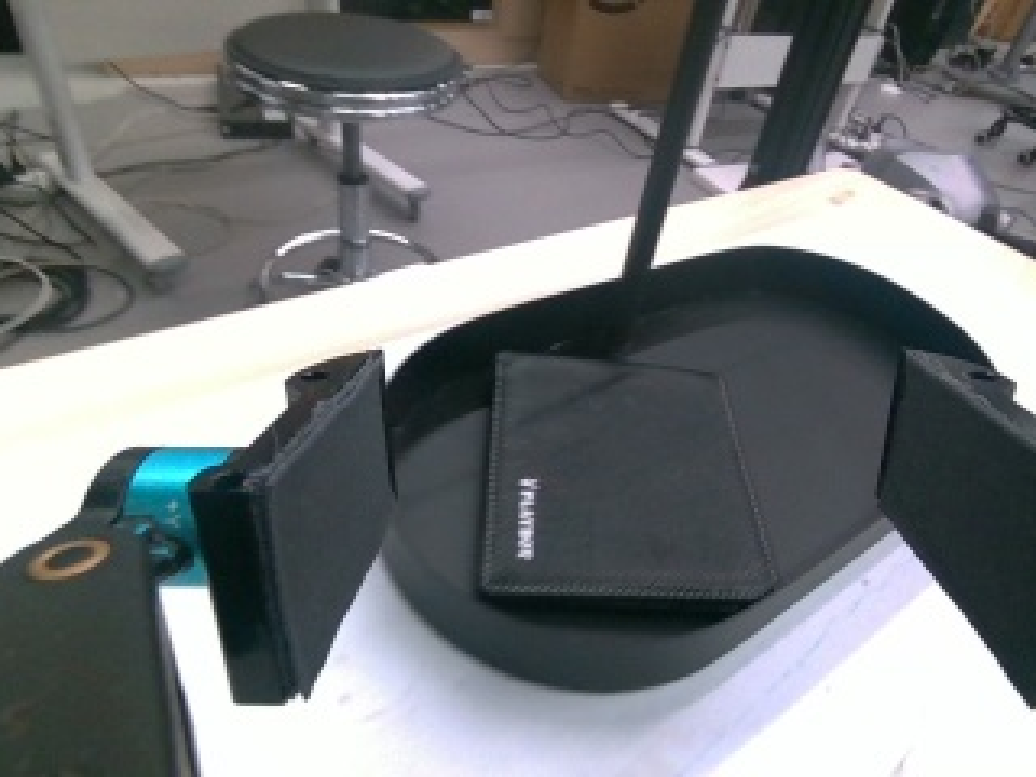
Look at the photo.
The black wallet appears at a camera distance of 244 millimeters.
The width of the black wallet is 95 millimeters.
